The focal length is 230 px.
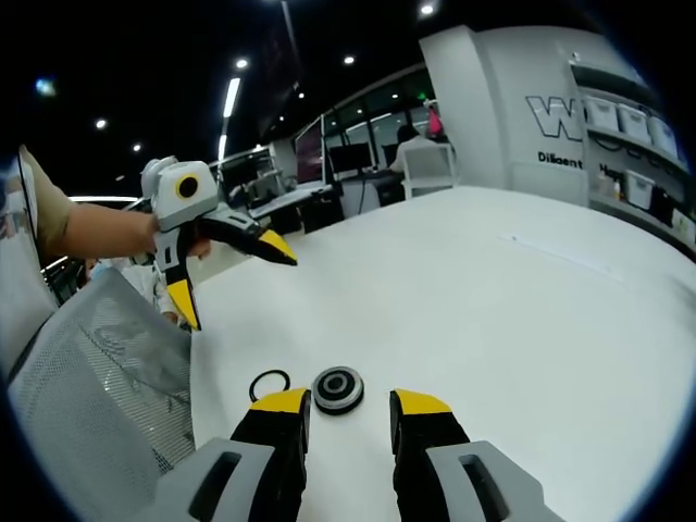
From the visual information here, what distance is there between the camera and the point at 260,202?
0.829 meters

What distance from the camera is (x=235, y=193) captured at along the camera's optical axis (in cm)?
307.4

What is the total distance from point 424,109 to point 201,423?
3668mm

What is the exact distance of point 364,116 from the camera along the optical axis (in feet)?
10.849

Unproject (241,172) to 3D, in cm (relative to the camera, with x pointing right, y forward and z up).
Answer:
(-159.0, 283.7, 151.7)

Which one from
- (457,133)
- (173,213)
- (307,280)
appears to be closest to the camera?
(173,213)

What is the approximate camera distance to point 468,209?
1.995 ft

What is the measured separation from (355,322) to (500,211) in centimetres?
57.1

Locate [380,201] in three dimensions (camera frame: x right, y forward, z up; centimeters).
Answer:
(26.5, 202.2, 68.5)

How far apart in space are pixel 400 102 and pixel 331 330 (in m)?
3.734

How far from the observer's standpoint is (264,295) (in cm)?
37.4

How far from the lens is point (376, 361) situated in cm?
21.1

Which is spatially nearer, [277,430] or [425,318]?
[277,430]

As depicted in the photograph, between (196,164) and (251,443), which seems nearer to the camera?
(251,443)

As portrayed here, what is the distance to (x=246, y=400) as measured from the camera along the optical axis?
187mm

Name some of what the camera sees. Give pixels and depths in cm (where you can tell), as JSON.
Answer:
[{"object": "ring", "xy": [269, 382]}, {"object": "wheel", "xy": [337, 389], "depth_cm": 16.6}]

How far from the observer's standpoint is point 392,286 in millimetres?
324

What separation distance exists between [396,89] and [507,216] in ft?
11.171
